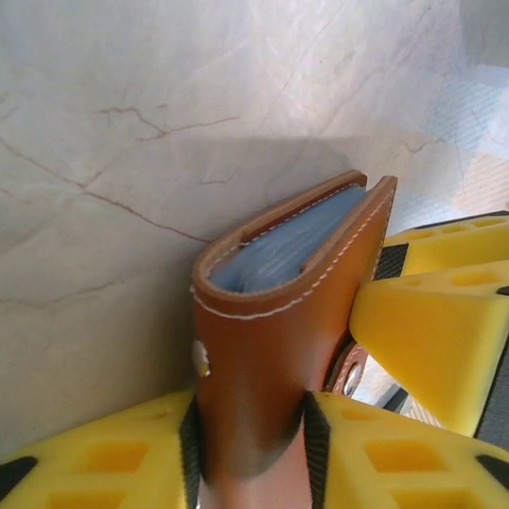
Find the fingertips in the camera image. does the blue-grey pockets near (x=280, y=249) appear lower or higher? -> The blue-grey pockets near (x=280, y=249) is higher in the camera image.
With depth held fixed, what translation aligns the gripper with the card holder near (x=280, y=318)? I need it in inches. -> That's 0.1 in right and 1.3 in up.
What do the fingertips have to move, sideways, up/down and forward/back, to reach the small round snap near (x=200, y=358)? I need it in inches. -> Approximately 0.4 in left, 1.0 in up and 0.5 in back.
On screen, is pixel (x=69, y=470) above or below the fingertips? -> Pixel (x=69, y=470) appears below the fingertips in the picture.
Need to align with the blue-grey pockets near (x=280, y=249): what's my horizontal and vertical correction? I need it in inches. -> It needs 0.2 in right and 1.5 in up.
